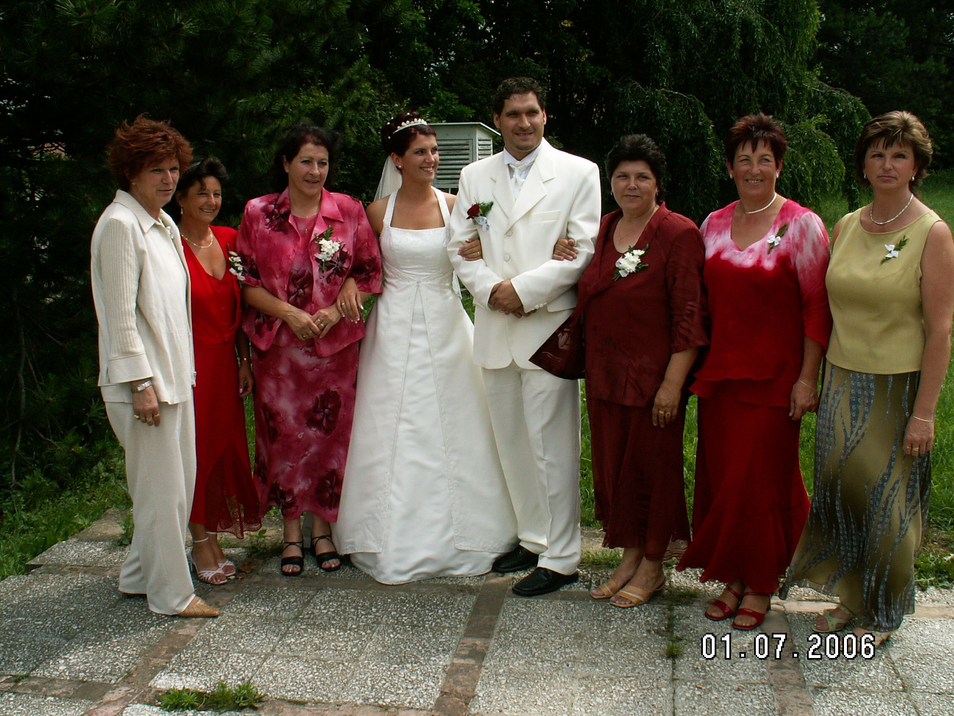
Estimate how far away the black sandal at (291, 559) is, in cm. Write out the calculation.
Opposite edges: (293, 541), (291, 576)
Actual size ≈ 13.5 cm
Apparent size = sqrt((293 - 291)^2 + (576 - 541)^2) = 35 px
Focal length ≈ 1100 px
Distance = focal length * actual size / apparent size = 1100 * 13.5 / 35 = 424.3 cm
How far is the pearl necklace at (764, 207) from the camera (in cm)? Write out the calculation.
Opposite edges: (745, 214), (777, 193)
Actual size ≈ 12.4 cm
Apparent size = sqrt((777 - 745)^2 + (214 - 193)^2) = 38 px
Distance = focal length * actual size / apparent size = 1100 * 12.4 / 38 = 358.9 cm
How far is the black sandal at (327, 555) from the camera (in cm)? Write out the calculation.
Opposite edges: (316, 536), (333, 572)
Actual size ≈ 15.7 cm
Apparent size = sqrt((333 - 316)^2 + (572 - 536)^2) = 40 px
Distance = focal length * actual size / apparent size = 1100 * 15.7 / 40 = 431.8 cm
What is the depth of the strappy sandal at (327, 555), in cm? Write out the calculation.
Opposite edges: (317, 535), (334, 572)
Actual size ≈ 15.8 cm
Apparent size = sqrt((334 - 317)^2 + (572 - 535)^2) = 41 px
Distance = focal length * actual size / apparent size = 1100 * 15.8 / 41 = 423.9 cm
